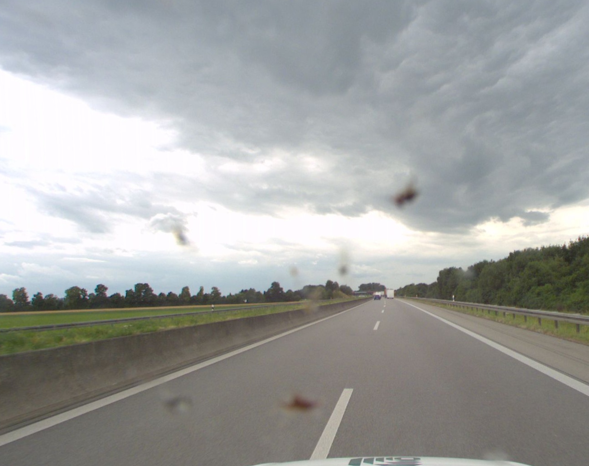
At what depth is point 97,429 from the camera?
551 cm

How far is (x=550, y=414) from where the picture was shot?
4.66m

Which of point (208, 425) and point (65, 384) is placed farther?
point (65, 384)

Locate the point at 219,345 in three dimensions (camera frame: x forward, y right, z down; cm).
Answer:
(1240, -195, 307)

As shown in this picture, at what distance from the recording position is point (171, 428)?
526cm

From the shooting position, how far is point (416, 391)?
247 inches

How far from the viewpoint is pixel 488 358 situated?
925cm

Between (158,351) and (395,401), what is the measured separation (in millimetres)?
5710

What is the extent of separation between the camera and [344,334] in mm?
16501

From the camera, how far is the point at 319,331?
18.1 meters

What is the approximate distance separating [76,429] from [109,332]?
4.05 m

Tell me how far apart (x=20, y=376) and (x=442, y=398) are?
5.66 meters

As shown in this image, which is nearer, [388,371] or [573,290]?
[388,371]

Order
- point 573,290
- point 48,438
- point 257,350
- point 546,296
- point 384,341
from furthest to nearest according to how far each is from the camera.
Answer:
point 546,296 > point 573,290 > point 384,341 > point 257,350 > point 48,438

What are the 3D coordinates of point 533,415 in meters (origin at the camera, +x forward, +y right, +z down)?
(4.73, 2.93, 2.19)

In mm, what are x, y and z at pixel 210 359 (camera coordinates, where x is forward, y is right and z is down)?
(11058, -1979, 3070)

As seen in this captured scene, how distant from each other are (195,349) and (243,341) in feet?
10.4

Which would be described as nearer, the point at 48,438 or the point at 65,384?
the point at 48,438

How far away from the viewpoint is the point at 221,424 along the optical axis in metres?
5.22

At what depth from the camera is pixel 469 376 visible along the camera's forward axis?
712 centimetres

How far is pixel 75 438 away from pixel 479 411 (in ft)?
15.2

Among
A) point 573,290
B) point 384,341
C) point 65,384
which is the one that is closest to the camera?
point 65,384

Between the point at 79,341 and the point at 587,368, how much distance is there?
9.16 meters
